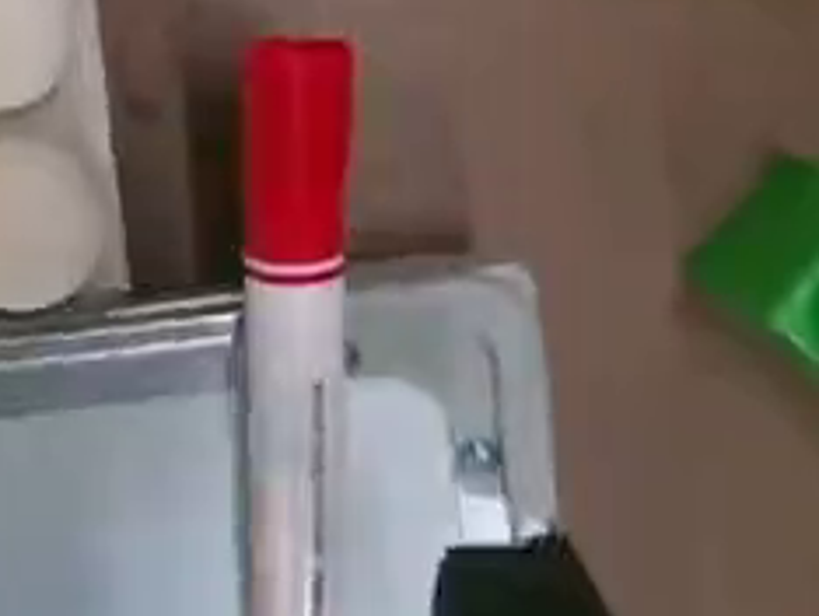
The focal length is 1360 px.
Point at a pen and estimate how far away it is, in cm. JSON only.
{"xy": [295, 78], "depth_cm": 19.5}
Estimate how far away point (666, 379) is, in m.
0.263
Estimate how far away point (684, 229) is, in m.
0.260
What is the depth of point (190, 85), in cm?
24.7
